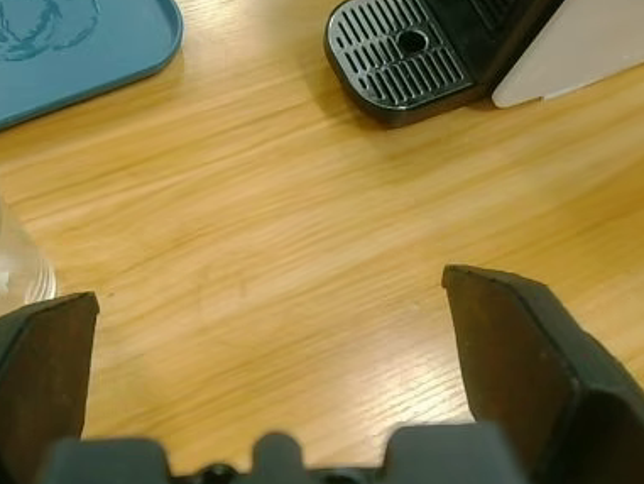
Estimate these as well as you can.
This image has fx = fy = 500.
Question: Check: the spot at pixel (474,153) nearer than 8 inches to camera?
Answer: No.

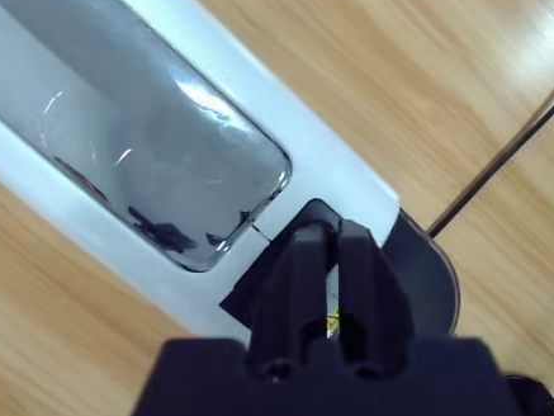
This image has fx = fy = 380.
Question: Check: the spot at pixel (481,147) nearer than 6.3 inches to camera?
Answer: No.

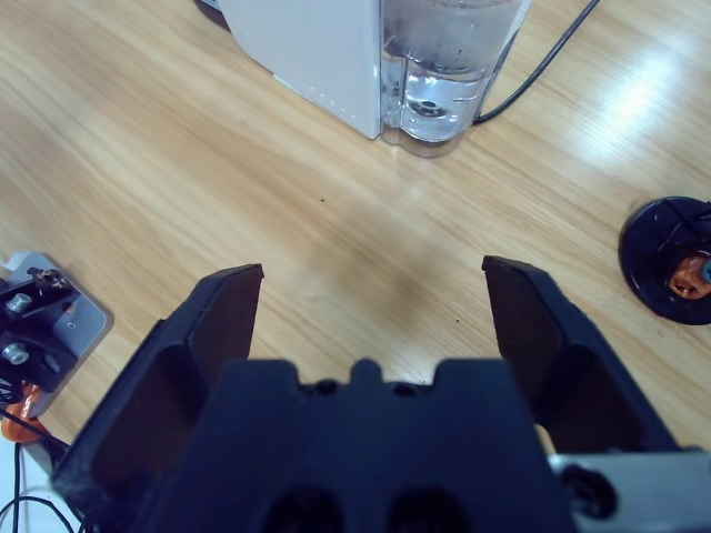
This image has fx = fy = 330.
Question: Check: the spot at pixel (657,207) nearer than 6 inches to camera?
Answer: No.

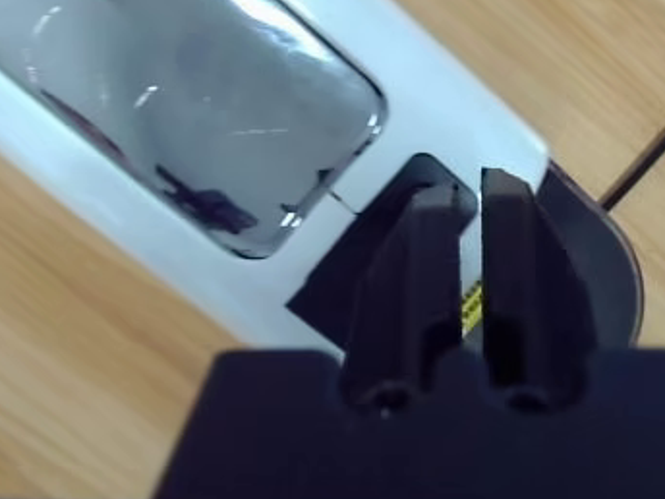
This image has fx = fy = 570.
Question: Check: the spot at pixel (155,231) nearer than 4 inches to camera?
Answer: No.

